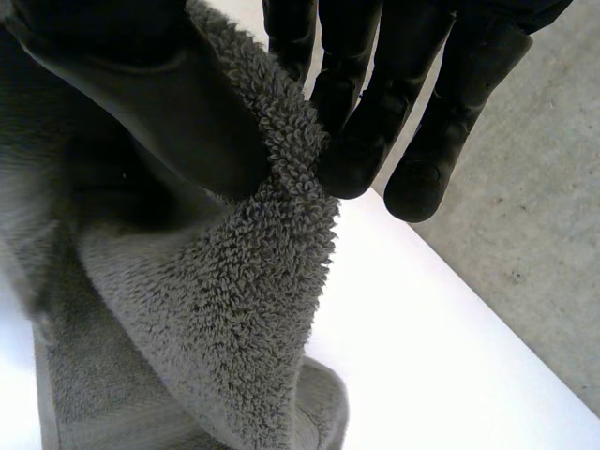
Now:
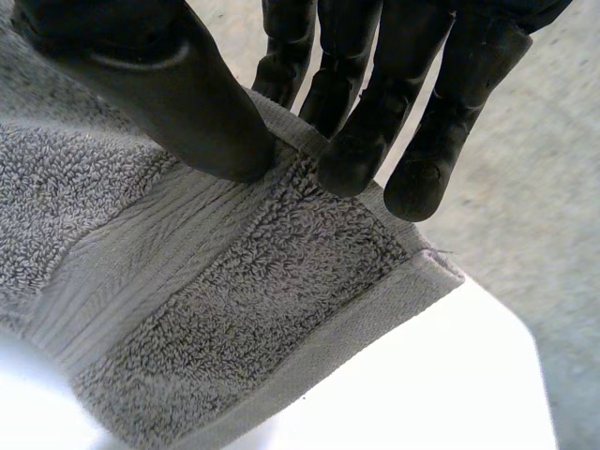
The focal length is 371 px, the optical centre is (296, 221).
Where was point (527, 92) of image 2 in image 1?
out of view
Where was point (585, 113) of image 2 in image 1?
out of view
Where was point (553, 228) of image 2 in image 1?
out of view
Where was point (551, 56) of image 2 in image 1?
out of view
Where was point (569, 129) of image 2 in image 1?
out of view
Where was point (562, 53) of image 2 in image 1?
out of view
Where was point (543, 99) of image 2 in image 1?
out of view
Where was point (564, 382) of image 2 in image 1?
out of view
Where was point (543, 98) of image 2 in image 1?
out of view
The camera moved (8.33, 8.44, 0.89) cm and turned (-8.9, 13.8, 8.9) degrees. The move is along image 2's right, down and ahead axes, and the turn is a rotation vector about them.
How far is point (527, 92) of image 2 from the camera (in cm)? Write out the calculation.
Match in image 1: out of view, so can't triangulate
Estimated depth ≈ 57.6 cm
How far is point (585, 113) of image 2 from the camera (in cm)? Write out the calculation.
Match in image 1: out of view, so can't triangulate
Estimated depth ≈ 55.3 cm
